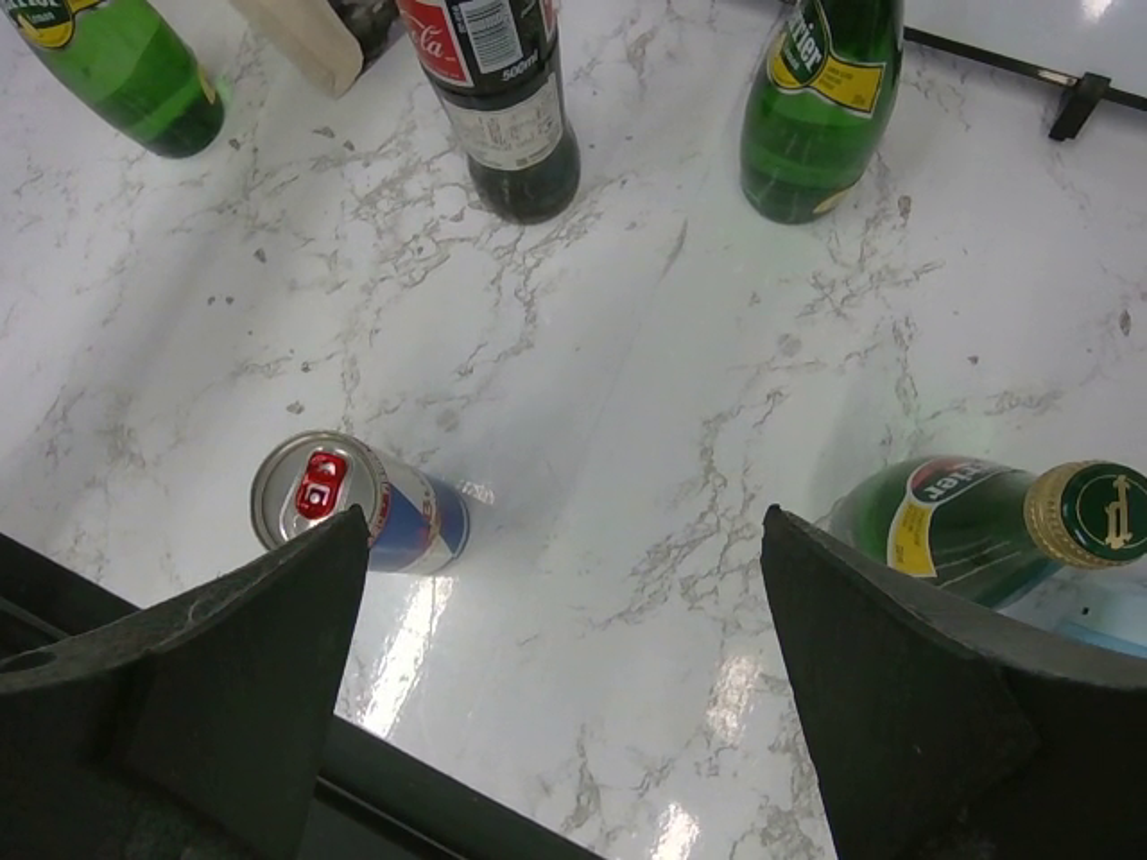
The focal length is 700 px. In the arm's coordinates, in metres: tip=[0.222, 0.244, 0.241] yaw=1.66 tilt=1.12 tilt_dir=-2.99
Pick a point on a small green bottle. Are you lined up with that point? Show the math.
Small green bottle: pixel (113, 52)
Spot straight below the gripper: (623, 577)
Offset right in the image ≈ -0.262 m
Offset up in the image ≈ 0.278 m
Image right, in the arm's axes = (cos(yaw), sin(yaw)) = (cos(1.66), sin(1.66)) = (-0.089, 0.996)
Image up, in the arm's axes = (-sin(yaw), cos(yaw)) = (-0.996, -0.089)
Move = offset right · image right + offset up · image up = -0.262 · (-0.089, 0.996) + 0.278 · (-0.996, -0.089) = (-0.254, -0.286) m
New position = tip + move = (0.222, 0.244) + (-0.254, -0.286) = (-0.032, -0.042) m
Length of the move = √((-0.254)² + (-0.286)²) = 0.383 m
Lined up (within 0.02 m)? 0.383 ≥ 0.02, so no
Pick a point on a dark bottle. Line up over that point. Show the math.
Dark bottle: pixel (488, 52)
Spot straight below the gripper: (623, 577)
Offset right in the image ≈ -0.039 m
Offset up in the image ≈ 0.200 m
Image right, in the arm's axes = (cos(yaw), sin(yaw)) = (cos(1.66), sin(1.66)) = (-0.089, 0.996)
Image up, in the arm's axes = (-sin(yaw), cos(yaw)) = (-0.996, -0.089)
Move = offset right · image right + offset up · image up = -0.039 · (-0.089, 0.996) + 0.200 · (-0.996, -0.089) = (-0.196, -0.057) m
New position = tip + move = (0.222, 0.244) + (-0.196, -0.057) = (0.026, 0.187) m
Length of the move = √((-0.196)² + (-0.057)²) = 0.204 m
Already lined up (within 0.02 m)? 0.204 ≥ 0.02, so no
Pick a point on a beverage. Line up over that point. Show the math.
Beverage: pixel (821, 97)
Spot straight below the gripper: (623, 577)
Offset right in the image ≈ 0.098 m
Offset up in the image ≈ 0.197 m
Image right, in the arm's axes = (cos(yaw), sin(yaw)) = (cos(1.66), sin(1.66)) = (-0.089, 0.996)
Image up, in the arm's axes = (-sin(yaw), cos(yaw)) = (-0.996, -0.089)
Move = offset right · image right + offset up · image up = 0.098 · (-0.089, 0.996) + 0.197 · (-0.996, -0.089) = (-0.205, 0.080) m
New position = tip + move = (0.222, 0.244) + (-0.205, 0.080) = (0.017, 0.324) m
Length of the move = √((-0.205)² + 0.080²) = 0.220 m
Already lined up (within 0.02 m)? 0.220 ≥ 0.02, so no
